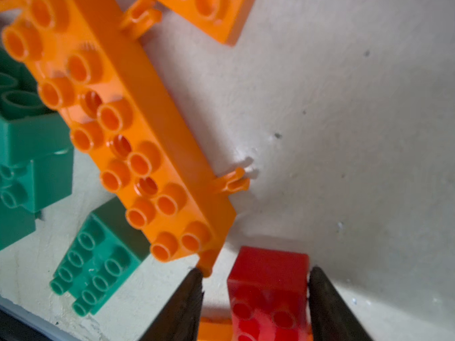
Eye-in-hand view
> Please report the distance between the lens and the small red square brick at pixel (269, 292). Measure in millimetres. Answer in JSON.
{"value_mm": 87}
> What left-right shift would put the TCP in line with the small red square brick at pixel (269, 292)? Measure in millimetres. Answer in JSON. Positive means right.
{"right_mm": 6}
